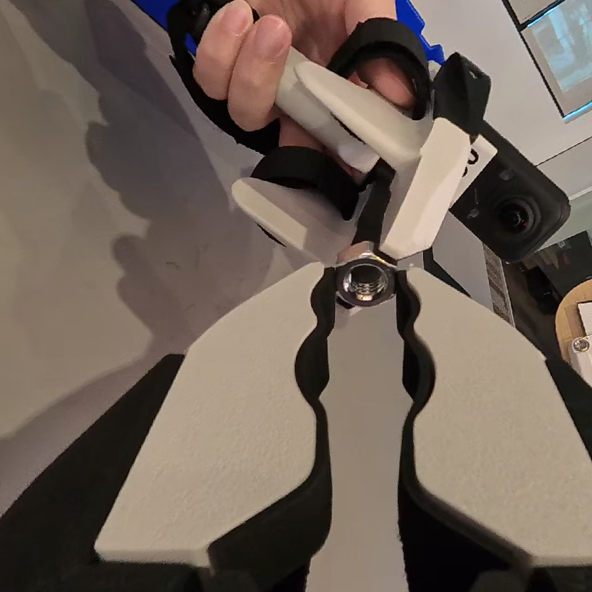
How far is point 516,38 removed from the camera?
2.775 meters

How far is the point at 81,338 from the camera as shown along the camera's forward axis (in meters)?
0.247

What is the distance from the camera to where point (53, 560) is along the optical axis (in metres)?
0.065

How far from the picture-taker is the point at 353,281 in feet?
0.457

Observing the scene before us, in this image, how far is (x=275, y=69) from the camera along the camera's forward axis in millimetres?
197

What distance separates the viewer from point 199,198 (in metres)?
0.339

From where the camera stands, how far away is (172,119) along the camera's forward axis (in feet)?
1.147

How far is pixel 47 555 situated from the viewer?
2.57 inches

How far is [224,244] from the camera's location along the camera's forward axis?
33.8 centimetres
